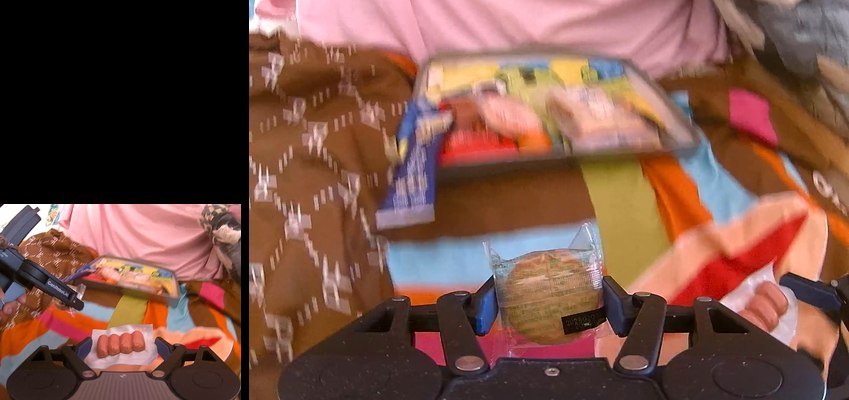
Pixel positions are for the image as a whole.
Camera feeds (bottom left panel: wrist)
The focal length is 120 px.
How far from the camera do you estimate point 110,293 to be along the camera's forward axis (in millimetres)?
361

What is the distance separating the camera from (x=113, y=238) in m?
0.53

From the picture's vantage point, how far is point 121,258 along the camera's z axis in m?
0.55

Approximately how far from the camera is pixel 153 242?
48.9 centimetres

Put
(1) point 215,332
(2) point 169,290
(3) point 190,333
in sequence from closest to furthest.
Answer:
1. (1) point 215,332
2. (3) point 190,333
3. (2) point 169,290

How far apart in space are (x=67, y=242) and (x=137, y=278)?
1.194 feet

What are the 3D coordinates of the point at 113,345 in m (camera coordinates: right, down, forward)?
(-0.008, 0.047, 0.126)

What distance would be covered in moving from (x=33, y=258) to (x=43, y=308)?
0.820ft

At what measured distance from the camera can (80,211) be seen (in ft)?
1.64

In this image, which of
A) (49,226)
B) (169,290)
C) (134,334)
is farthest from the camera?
(49,226)

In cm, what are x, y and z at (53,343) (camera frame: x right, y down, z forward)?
(-14.3, 8.4, 21.4)

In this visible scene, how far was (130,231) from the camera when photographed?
50.6 cm

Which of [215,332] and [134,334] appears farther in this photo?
[215,332]

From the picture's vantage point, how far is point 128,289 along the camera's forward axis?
337 millimetres

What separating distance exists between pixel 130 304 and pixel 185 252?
1.290ft

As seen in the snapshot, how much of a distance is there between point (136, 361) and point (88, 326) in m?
0.19

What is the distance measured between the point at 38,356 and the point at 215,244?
586 millimetres

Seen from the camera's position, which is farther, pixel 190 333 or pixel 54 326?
pixel 54 326

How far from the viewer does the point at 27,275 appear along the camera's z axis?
0.10 metres

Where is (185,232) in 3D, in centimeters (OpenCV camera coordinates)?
(30.9, -34.0, 44.4)

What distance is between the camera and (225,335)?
0.17 metres

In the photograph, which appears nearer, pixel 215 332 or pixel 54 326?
pixel 215 332

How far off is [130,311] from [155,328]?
0.08 m
